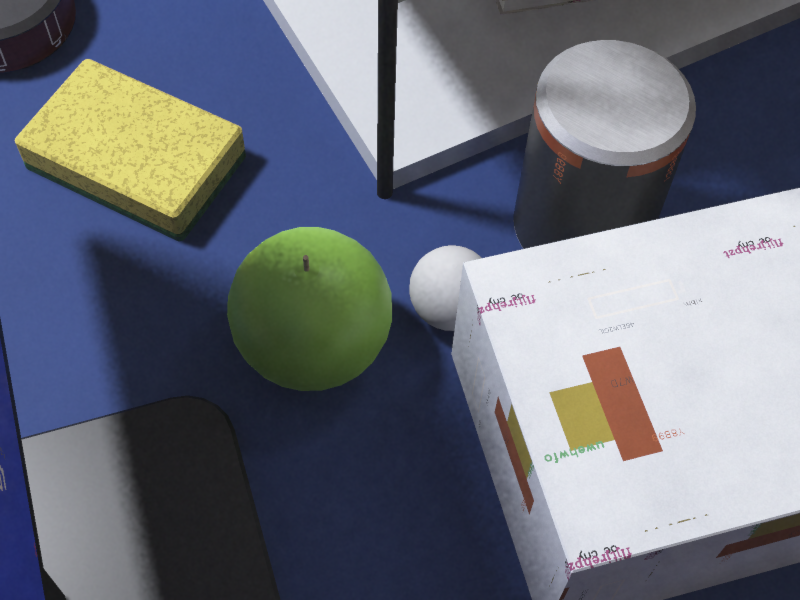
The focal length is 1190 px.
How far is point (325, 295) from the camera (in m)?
0.54
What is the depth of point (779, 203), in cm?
54.5
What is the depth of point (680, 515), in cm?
46.9
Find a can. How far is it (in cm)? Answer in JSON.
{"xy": [601, 142], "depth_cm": 53.4}
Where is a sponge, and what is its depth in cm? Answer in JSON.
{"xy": [132, 148], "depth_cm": 63.2}
